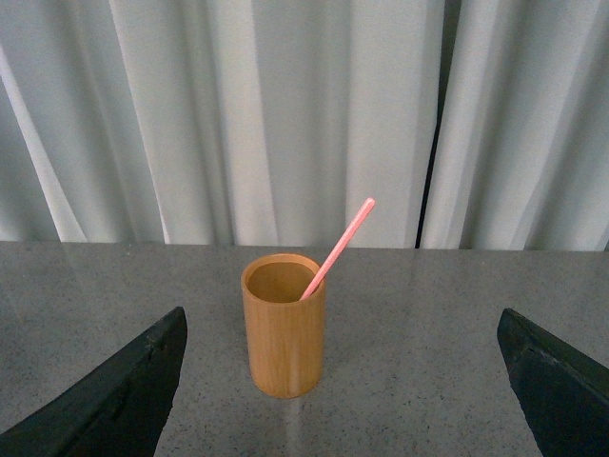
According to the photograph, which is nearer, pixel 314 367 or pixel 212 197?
pixel 314 367

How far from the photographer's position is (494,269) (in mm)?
594

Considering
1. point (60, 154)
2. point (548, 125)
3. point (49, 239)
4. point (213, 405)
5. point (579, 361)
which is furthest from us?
point (49, 239)

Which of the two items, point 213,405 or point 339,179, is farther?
point 339,179

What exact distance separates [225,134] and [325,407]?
405mm

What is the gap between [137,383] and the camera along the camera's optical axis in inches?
2.95

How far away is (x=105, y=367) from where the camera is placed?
0.244ft

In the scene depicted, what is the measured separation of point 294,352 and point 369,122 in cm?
34.0

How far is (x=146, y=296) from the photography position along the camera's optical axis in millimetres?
541

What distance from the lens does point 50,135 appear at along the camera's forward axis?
1.840 ft

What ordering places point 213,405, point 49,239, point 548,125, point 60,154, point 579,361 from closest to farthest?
point 579,361 < point 213,405 < point 548,125 < point 60,154 < point 49,239

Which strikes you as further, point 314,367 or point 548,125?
point 548,125

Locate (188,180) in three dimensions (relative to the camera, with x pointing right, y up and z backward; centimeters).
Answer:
(-18.5, 8.4, -60.4)

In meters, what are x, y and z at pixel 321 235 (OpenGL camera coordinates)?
(0.029, -0.004, -0.674)

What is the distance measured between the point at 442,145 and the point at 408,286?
0.214m

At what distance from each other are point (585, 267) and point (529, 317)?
19.0cm

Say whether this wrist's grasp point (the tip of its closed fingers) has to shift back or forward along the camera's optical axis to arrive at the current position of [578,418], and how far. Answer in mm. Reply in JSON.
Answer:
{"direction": "back", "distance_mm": 26}

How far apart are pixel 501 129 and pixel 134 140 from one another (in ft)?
1.895

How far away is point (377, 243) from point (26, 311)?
0.532 metres

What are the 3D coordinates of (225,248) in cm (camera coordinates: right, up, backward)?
(-13.5, -2.7, -65.0)

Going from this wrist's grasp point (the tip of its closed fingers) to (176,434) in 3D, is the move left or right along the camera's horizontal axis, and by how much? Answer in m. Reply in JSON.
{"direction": "left", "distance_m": 0.130}

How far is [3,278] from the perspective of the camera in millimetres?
582

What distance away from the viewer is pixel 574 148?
57.9 cm

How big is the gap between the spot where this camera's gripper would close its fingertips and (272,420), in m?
0.316

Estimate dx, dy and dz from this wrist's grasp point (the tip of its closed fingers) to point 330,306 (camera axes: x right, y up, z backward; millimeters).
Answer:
(27, -77, -419)

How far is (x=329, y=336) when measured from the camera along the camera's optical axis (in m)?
0.469

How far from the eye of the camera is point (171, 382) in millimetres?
90
